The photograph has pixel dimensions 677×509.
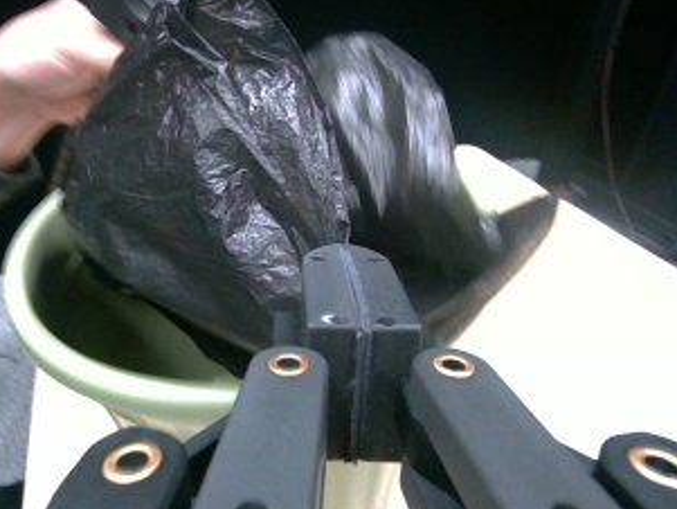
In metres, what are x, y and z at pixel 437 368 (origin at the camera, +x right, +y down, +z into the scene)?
(0.014, 0.016, 0.072)

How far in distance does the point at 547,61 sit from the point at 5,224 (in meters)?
1.590

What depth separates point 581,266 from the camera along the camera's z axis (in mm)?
515

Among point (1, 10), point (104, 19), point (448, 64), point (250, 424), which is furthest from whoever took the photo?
point (448, 64)

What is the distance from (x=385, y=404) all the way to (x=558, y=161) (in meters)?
1.729

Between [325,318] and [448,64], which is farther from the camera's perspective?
[448,64]

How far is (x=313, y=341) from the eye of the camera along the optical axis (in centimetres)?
7.9

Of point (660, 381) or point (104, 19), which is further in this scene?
point (660, 381)

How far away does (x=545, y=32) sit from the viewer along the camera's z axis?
1.458m

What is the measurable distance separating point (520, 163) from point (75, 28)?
1638 millimetres

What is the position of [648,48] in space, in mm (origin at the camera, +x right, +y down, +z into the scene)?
(843, -564, 1408)

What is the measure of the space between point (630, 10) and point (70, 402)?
1.637m

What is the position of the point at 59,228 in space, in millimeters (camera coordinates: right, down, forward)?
(-137, -13, 227)

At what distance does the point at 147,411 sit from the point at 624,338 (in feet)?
1.375

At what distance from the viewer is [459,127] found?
1520 mm

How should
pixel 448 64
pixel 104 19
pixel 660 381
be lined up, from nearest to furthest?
pixel 104 19 < pixel 660 381 < pixel 448 64

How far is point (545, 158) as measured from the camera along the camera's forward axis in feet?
5.496

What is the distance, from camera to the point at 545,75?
1543 mm

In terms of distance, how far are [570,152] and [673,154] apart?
0.263 meters

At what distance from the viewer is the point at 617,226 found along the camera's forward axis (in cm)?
168.3

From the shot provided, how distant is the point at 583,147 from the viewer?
5.350 feet

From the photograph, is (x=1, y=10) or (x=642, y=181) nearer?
(x=1, y=10)

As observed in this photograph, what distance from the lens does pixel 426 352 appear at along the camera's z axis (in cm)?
7.6
